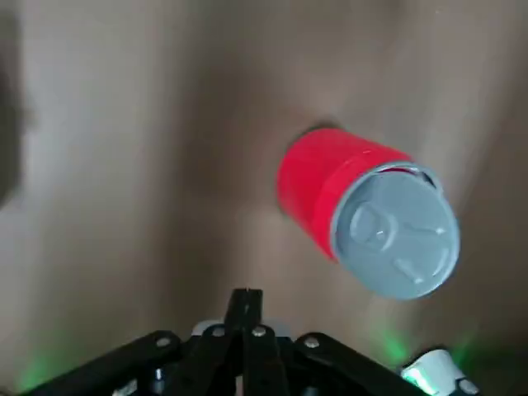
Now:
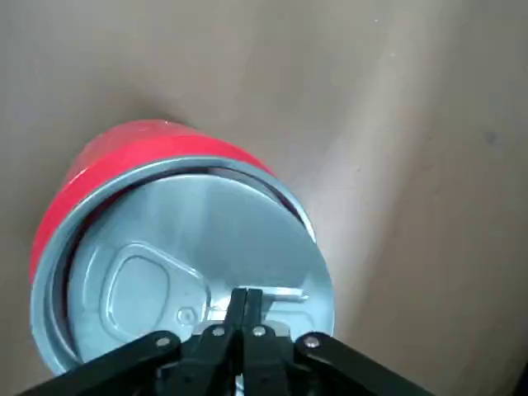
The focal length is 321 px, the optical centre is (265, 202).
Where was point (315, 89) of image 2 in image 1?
[418, 94]
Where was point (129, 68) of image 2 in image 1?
[306, 97]
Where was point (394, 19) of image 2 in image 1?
[482, 33]
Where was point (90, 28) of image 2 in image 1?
[287, 77]
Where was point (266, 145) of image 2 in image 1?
[383, 136]
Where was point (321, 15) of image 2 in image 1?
[425, 42]
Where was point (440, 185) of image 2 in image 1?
[515, 155]
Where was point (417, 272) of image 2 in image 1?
[491, 224]
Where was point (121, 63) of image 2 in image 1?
[302, 95]
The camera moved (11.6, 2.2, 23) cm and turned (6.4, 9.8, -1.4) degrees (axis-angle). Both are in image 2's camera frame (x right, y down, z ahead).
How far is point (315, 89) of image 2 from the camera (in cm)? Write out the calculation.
Same point in image 1: (418, 94)
Lens distortion: small
With the camera's turn undone = (418, 94) rotated by (-6.4, -9.8, 1.4) degrees = (354, 141)
Disparity in y = 141 - 89 = 52 px
Pixels from centre = 141 - 202 = -61 px
Depth = (focal length · move down - pixels from centre · move ahead) / disparity = (321 · 2.2 - (-61) · 23) / 52 = (706.2 - (-1403)) / 52 = 2109.2 / 52 = 40.6 cm
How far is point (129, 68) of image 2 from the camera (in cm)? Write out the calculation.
Same point in image 1: (306, 97)
Lens distortion: small
With the camera's turn undone = (306, 97) rotated by (-6.4, -9.8, 1.4) degrees = (252, 136)
Disparity in x = 252 - 129 = 123 px
Pixels from centre = 252 - 265 = -13 px
Depth = (focal length · move right - pixels from centre · move ahead) / disparity = (321 · 11.6 - (-13) · 23) / 123 = (3723.6 - (-299)) / 123 = 4022.6 / 123 = 32.7 cm
